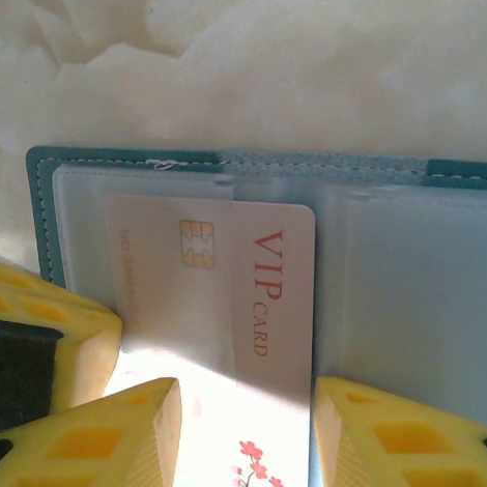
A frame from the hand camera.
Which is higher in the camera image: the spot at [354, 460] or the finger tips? In the camera image, the finger tips appear higher than the spot at [354, 460].
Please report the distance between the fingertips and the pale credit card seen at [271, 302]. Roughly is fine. The gap is 2 cm.
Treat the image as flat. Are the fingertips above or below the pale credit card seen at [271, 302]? The fingertips appear below the pale credit card seen at [271, 302] in the image.
